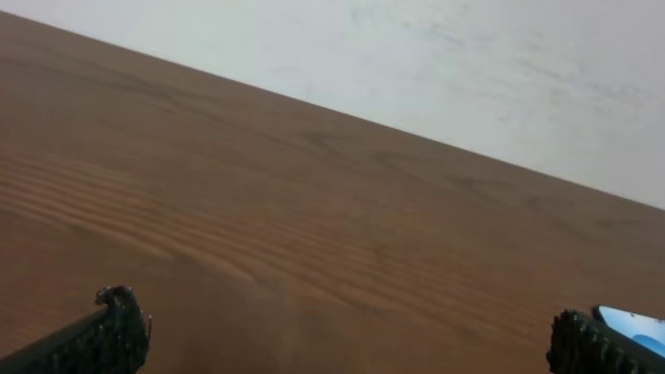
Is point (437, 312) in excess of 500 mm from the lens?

no

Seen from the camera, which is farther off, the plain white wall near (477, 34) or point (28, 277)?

plain white wall near (477, 34)

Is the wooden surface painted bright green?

No, the wooden surface is brown with visible grain.

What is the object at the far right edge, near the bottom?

It looks like a phone or similar flat device with a light blue face, only partly in view.

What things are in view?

A wooden surface, a white wall, two dark gripper fingers, and a flat phone-like object.

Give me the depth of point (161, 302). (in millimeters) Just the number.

284

